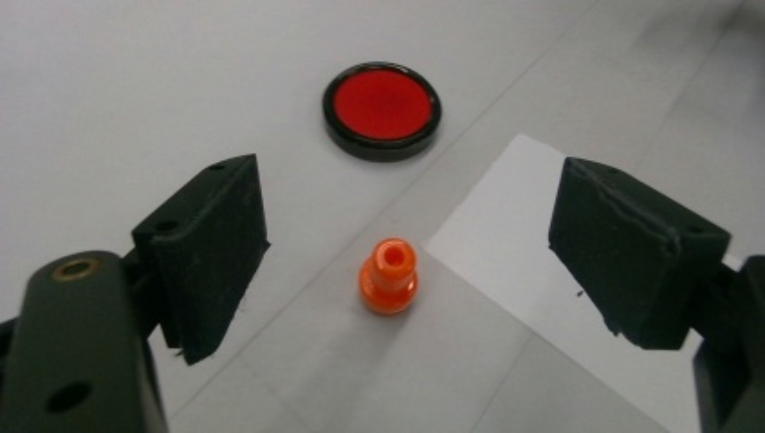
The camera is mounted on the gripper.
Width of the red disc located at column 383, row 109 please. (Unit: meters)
About 0.055 meters.
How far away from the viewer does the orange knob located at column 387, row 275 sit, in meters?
About 0.149 meters.
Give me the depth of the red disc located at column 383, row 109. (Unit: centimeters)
About 22.2 centimeters.
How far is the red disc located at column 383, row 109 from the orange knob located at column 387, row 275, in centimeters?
About 11.1 centimeters.
